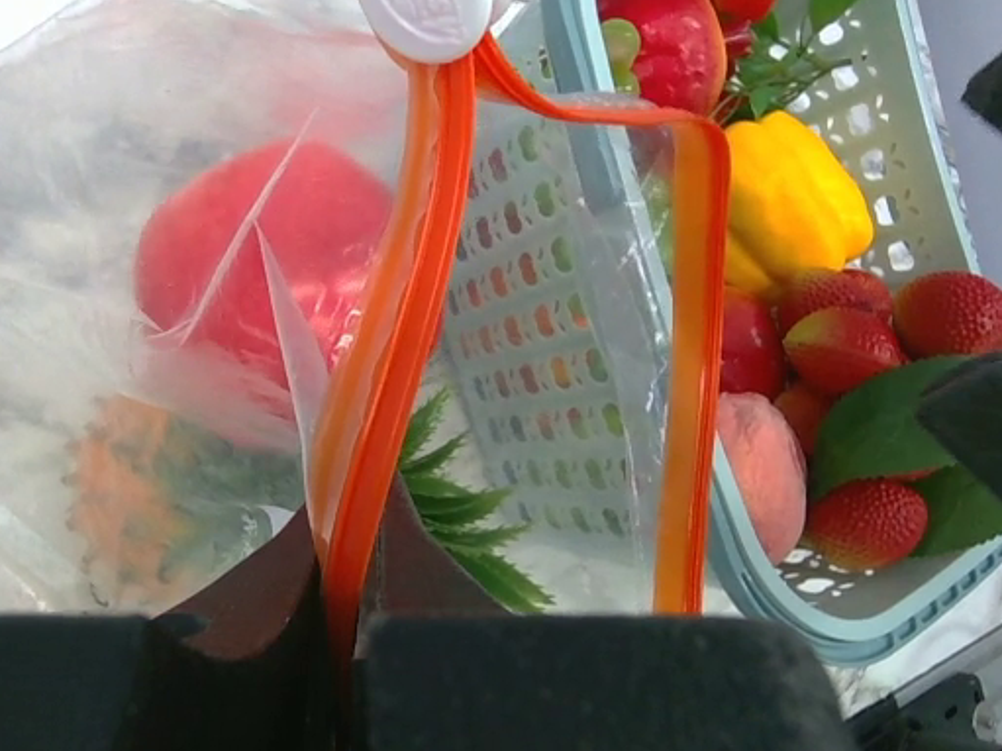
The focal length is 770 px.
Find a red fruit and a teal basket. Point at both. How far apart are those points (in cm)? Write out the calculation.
Red fruit: pixel (842, 348), depth ≈ 29.0 cm
Teal basket: pixel (871, 110), depth ≈ 34.9 cm
Difference in the image plane ≈ 12.2 cm
Depth difference = 34.9 - 29.0 = 5.9 cm
Straight-line distance = √(difference in the image plane² + depth difference²) = √(12.2² + 5.9²) = 13.6 cm
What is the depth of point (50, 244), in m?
0.334
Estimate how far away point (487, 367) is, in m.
0.335
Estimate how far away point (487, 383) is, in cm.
33.9
